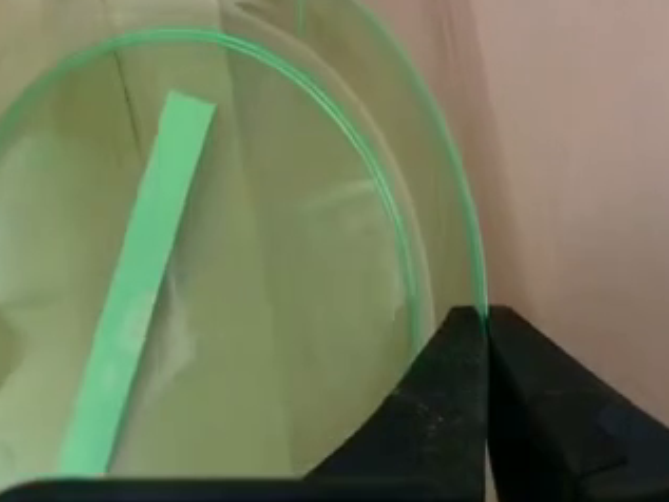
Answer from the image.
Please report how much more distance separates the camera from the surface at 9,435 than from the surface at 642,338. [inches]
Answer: 2 inches more distance.
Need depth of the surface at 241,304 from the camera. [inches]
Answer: About 6 inches.
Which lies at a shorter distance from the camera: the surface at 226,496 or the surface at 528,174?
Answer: Pretty sure it's the surface at 226,496.
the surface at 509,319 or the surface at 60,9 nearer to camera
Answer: The surface at 509,319.
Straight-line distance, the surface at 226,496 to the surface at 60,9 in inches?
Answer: Roughly 6 inches in a straight line.
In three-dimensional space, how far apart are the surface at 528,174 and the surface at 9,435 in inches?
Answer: Straight line: 5 inches.
